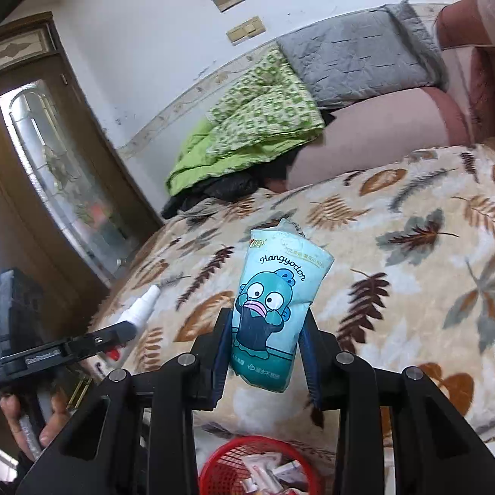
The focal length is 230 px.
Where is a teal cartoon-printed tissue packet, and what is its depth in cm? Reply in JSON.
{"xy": [285, 270], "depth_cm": 10.9}
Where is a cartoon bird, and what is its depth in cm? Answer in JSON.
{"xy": [262, 303], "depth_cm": 10.2}
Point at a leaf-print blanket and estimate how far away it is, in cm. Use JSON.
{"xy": [450, 275], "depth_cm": 25.7}
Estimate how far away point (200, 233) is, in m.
0.80
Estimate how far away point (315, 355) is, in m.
0.08
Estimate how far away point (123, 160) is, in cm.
120.7
